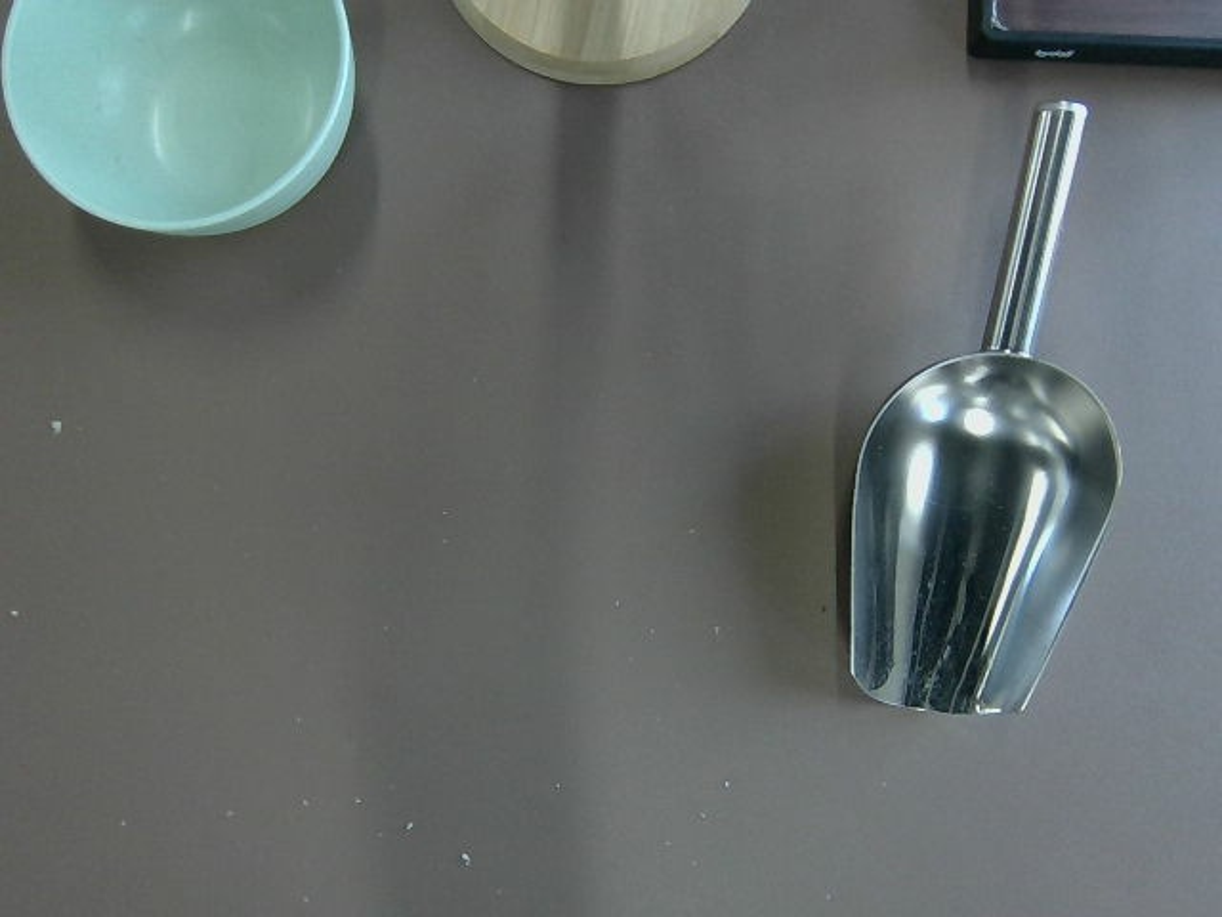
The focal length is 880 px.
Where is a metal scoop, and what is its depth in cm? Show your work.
Location: (990, 457)
Opposite edges: (912, 379), (1118, 450)
Size in the image = sqrt((1118 - 912)**2 + (450 - 379)**2) = 218 px
Physical size ~ 8.0 cm
Depth = focal length * physical size / size in the image = 880 * 8.0 / 218 = 32.3 cm
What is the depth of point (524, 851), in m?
0.369
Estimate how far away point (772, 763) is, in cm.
36.7
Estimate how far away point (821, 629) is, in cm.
37.0
